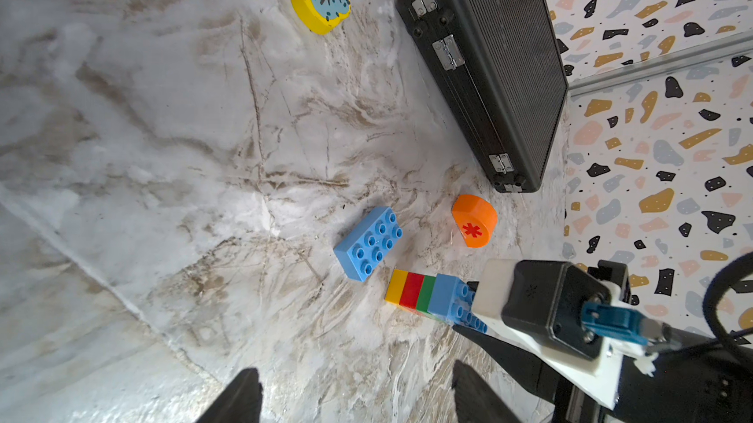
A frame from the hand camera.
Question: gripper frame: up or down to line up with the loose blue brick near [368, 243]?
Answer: You'd move down.

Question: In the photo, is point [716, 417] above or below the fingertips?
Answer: In the photo, point [716, 417] is below the fingertips.

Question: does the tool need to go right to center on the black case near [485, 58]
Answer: Yep

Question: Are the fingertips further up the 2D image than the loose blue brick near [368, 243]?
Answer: Nope.

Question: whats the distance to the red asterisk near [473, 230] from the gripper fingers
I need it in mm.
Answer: The red asterisk near [473, 230] is 321 mm away.

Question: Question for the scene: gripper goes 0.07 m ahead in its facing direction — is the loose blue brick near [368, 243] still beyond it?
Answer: Yep

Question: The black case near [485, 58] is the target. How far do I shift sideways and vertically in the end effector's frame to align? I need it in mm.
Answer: Move 131 mm to the right and 83 mm up.

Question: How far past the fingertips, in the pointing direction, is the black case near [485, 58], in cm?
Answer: 27.7 cm or so.

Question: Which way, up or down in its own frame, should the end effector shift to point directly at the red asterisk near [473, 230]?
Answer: You'd move down.

